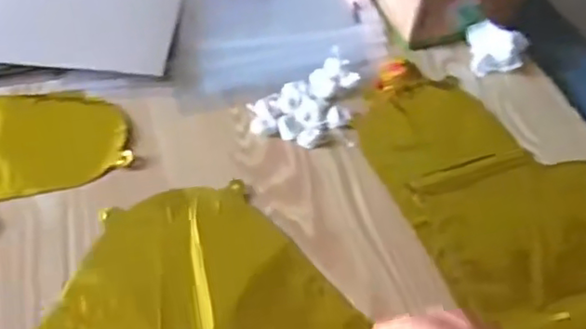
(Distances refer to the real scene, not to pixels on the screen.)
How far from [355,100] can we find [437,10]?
0.141 metres

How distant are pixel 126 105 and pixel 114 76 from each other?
0.132 feet

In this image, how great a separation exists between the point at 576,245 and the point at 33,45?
1.752 feet

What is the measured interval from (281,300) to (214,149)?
0.503 feet

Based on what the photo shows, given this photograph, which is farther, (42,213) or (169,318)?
(42,213)

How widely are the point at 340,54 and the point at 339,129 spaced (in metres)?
0.100

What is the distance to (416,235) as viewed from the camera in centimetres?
50.9

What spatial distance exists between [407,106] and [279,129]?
0.131 metres

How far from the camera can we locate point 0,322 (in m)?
0.438

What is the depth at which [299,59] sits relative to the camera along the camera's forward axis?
24.76 inches

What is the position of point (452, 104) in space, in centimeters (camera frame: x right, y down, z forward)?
(15.4, -5.8, 60.7)

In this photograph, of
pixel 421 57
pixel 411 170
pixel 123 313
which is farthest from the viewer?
pixel 421 57

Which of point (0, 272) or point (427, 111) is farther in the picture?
point (427, 111)

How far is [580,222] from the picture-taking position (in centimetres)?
53.4

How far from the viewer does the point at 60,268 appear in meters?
0.469

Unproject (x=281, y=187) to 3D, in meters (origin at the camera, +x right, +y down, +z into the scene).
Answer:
(-0.010, 0.019, 0.531)

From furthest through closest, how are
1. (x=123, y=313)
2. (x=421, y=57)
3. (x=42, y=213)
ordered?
(x=421, y=57) > (x=42, y=213) > (x=123, y=313)

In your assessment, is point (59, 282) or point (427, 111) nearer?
point (59, 282)

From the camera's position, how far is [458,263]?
1.633 feet

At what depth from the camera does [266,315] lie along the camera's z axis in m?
0.460

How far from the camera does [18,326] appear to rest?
43.7cm

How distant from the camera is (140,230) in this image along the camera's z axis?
1.618 ft

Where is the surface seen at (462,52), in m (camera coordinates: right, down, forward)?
(0.179, -0.119, 0.662)
